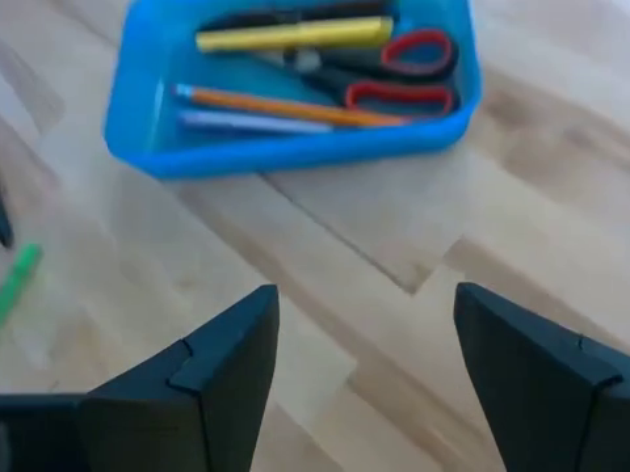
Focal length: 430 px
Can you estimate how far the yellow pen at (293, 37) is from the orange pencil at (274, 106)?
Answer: About 5.1 centimeters
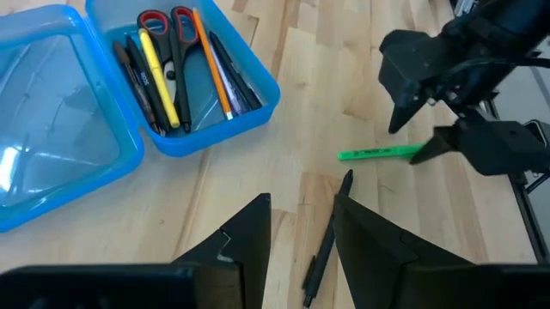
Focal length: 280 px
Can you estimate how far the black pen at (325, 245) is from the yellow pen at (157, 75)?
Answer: About 24.7 centimeters
